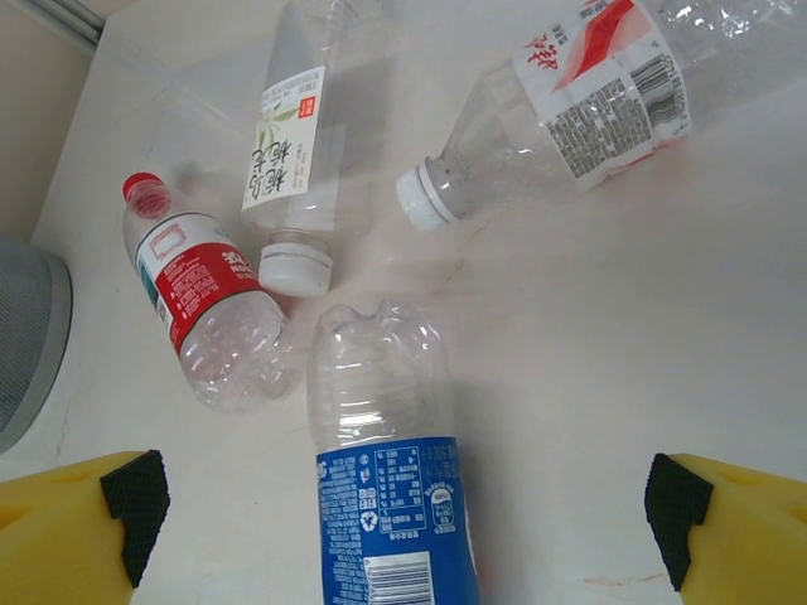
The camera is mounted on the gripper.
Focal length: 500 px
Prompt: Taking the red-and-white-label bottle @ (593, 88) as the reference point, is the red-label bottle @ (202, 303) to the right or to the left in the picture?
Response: Left

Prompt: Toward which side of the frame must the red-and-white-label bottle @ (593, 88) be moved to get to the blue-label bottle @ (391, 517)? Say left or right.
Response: Left

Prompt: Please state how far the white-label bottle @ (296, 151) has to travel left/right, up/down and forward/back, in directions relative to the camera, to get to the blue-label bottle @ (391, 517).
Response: Right: 0.05 metres, down: 0.16 metres, back: 0.09 metres

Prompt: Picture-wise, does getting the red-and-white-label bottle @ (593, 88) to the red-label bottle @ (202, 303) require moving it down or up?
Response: Down

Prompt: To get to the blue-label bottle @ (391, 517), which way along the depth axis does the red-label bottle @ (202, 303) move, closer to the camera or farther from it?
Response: Closer

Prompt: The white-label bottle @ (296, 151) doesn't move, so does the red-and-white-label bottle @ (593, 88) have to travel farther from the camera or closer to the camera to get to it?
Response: Farther

